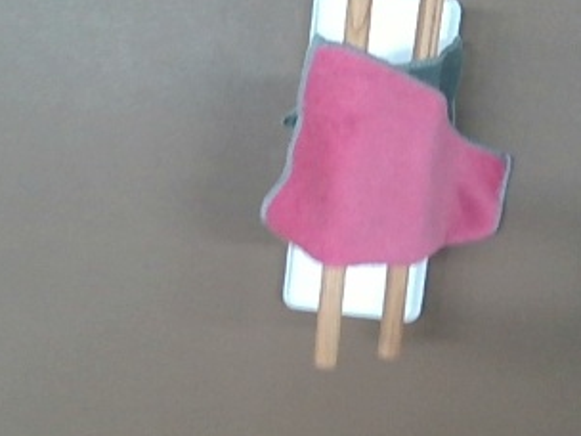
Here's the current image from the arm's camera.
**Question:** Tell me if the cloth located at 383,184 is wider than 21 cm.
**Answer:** No

